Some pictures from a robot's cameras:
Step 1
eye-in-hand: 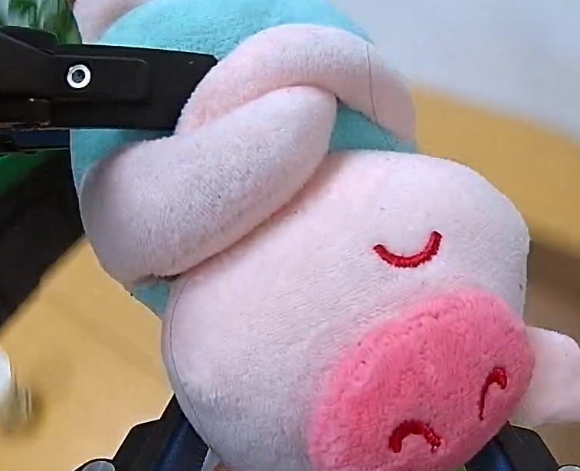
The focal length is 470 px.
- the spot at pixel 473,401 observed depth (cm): 7.4
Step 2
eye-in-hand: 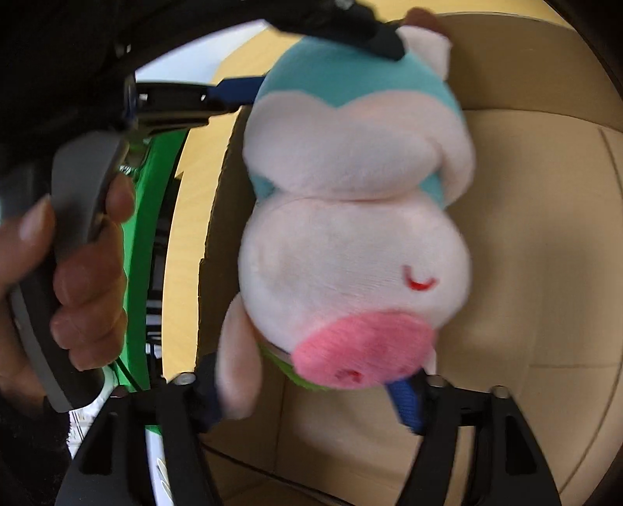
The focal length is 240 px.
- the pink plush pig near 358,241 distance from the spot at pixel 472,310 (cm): 10.2
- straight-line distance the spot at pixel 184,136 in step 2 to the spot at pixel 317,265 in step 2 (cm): 89.1
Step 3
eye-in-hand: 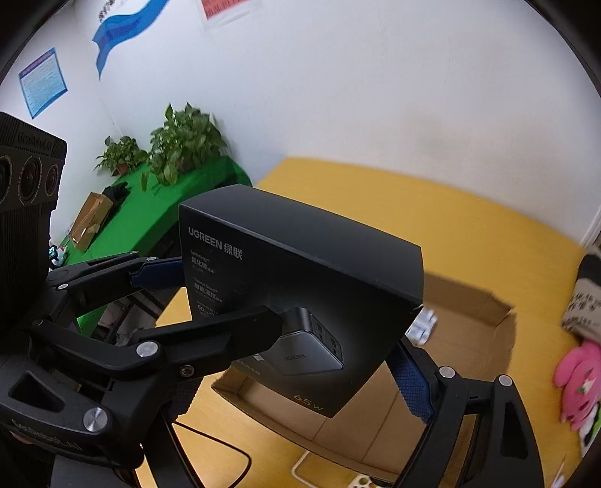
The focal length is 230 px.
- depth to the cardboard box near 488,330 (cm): 33.9
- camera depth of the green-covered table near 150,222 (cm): 86.1
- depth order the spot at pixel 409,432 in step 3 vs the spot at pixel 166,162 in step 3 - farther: spot at pixel 166,162 in step 3
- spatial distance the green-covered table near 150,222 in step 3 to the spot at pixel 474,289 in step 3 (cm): 113.0
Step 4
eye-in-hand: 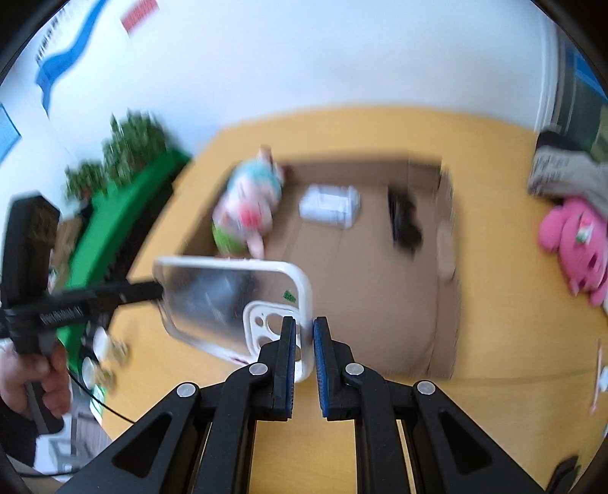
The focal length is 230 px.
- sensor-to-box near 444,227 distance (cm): 27.8
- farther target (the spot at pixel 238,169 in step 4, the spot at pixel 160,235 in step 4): spot at pixel 160,235 in step 4
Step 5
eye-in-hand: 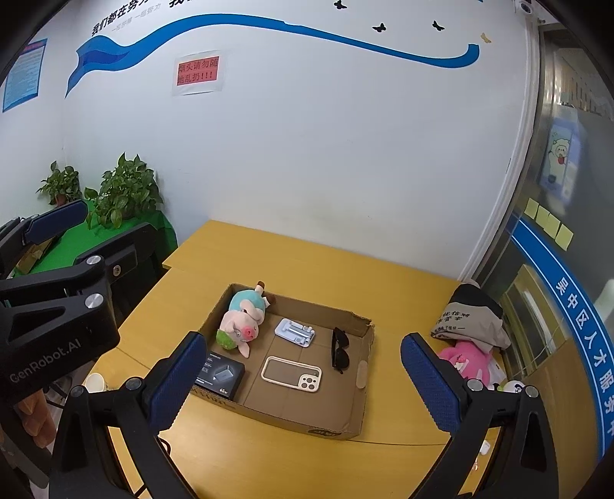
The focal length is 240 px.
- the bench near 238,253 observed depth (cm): 95.7
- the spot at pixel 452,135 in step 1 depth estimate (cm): 88.0
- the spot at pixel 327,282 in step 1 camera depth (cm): 8.0
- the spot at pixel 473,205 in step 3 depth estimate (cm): 56.9
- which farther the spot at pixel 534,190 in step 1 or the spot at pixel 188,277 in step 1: spot at pixel 534,190 in step 1
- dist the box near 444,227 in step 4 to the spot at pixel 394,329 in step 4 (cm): 15.9
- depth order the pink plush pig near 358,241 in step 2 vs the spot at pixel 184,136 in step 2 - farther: spot at pixel 184,136 in step 2
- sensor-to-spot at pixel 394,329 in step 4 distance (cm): 30.0
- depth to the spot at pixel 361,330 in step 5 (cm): 68.3
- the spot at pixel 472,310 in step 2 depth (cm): 11.7
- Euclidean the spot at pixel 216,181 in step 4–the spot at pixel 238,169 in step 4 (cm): 24.8
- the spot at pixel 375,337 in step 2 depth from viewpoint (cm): 7.0
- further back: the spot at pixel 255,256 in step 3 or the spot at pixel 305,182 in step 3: spot at pixel 305,182 in step 3
